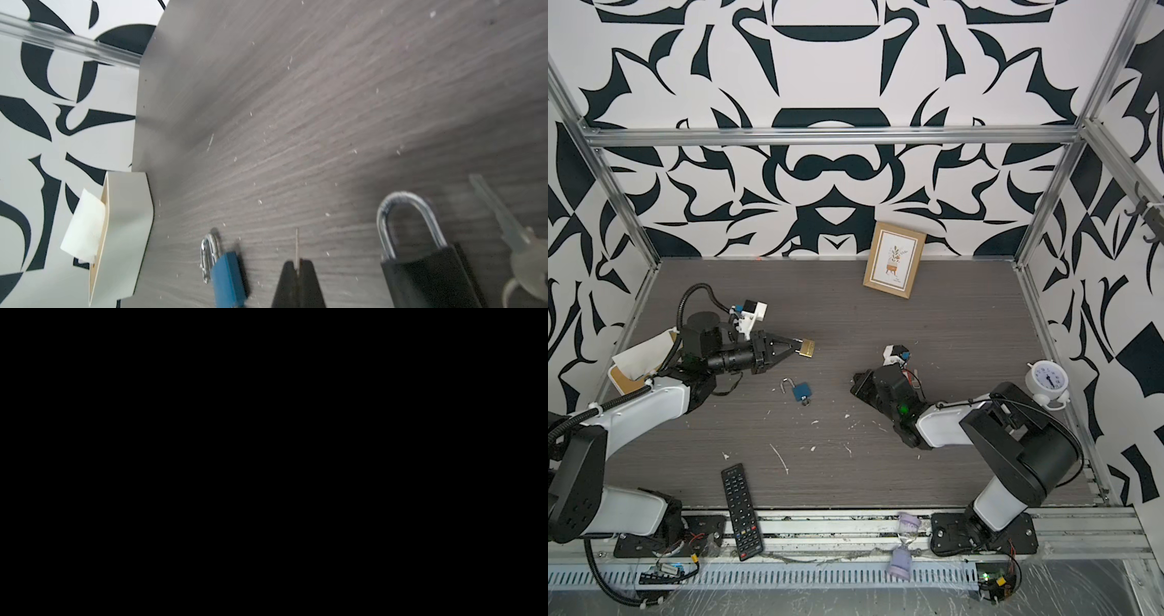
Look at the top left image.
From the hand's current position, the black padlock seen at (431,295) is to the right.
